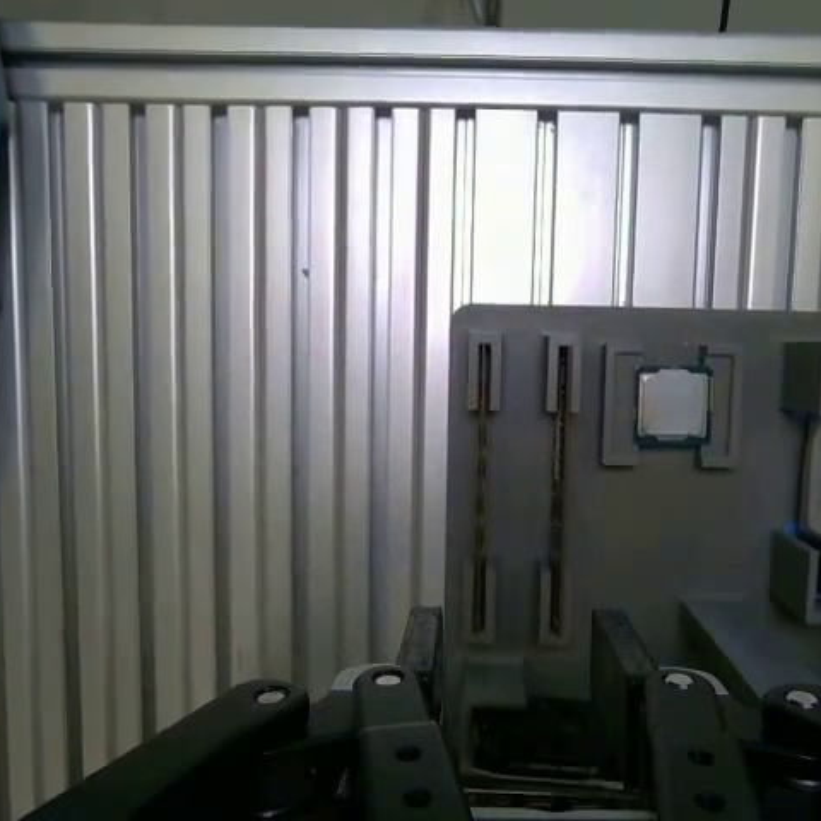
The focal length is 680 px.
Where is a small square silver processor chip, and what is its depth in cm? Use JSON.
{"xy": [673, 404], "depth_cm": 31.3}
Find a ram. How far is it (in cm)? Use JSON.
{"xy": [558, 486], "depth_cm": 32.6}
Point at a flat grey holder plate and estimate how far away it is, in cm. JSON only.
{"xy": [659, 548], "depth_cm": 33.1}
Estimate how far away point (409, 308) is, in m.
0.33
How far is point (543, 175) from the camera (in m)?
0.32
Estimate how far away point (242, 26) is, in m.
0.32
